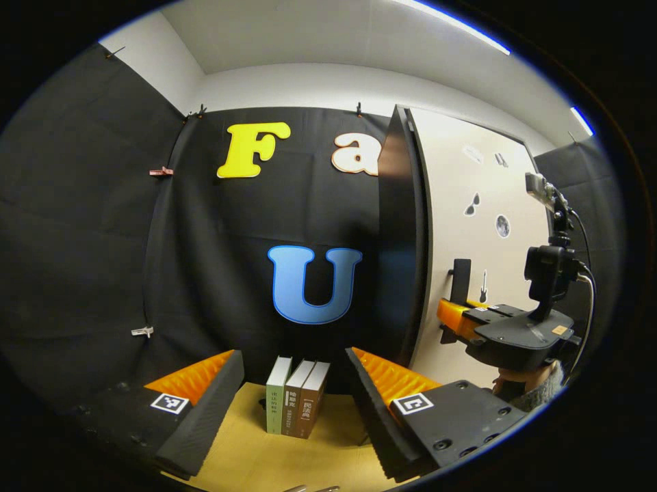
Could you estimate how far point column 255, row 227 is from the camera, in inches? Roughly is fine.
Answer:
29 in
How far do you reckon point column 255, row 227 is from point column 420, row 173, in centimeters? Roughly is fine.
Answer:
57 cm
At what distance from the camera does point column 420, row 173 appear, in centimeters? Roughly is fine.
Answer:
36 cm
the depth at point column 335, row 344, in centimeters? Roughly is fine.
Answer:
74 cm
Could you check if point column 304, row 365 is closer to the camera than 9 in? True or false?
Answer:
false
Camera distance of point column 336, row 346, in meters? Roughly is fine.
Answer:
0.73 m
